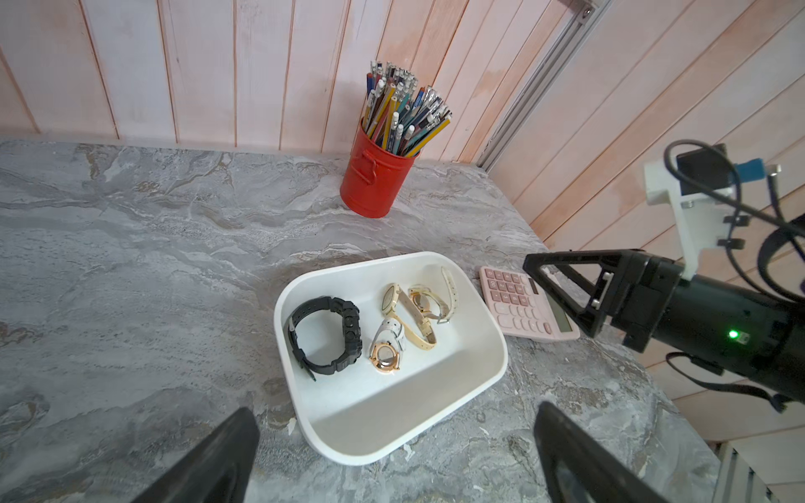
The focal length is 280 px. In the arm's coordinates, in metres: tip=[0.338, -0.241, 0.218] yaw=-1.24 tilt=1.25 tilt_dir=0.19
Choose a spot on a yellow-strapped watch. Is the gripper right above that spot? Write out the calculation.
Yellow-strapped watch: at (395, 296)
Where the gripper would land: (302, 488)
Gap right in the picture ~ 0.067 m
Gap up in the picture ~ 0.171 m
Picture right, in the arm's axes = (cos(yaw), sin(yaw)) = (cos(-1.24), sin(-1.24)) = (0.325, -0.946)
Picture up, in the arm's axes = (-sin(yaw), cos(yaw)) = (0.946, 0.325)
Move = gap right * picture right + gap up * picture up = 0.067 * (0.325, -0.946) + 0.171 * (0.946, 0.325) = (0.184, -0.008) m
Goal = tip + move = (0.338, -0.241) + (0.184, -0.008) = (0.522, -0.249) m
Length of the move = sqrt(0.184**2 + (-0.008)**2) = 0.184 m
Lined up (within 0.02 m)? 0.184 >= 0.02, so no
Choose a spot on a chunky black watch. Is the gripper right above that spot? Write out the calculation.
Chunky black watch: at (333, 304)
Where the gripper would land: (302, 488)
Gap right in the picture ~ -0.003 m
Gap up in the picture ~ 0.145 m
Picture right, in the arm's axes = (cos(yaw), sin(yaw)) = (cos(-1.24), sin(-1.24)) = (0.325, -0.946)
Picture up, in the arm's axes = (-sin(yaw), cos(yaw)) = (0.946, 0.325)
Move = gap right * picture right + gap up * picture up = -0.003 * (0.325, -0.946) + 0.145 * (0.946, 0.325) = (0.136, 0.050) m
Goal = tip + move = (0.338, -0.241) + (0.136, 0.050) = (0.474, -0.191) m
Length of the move = sqrt(0.136**2 + 0.050**2) = 0.145 m
Lined up (within 0.02 m)? 0.145 >= 0.02, so no
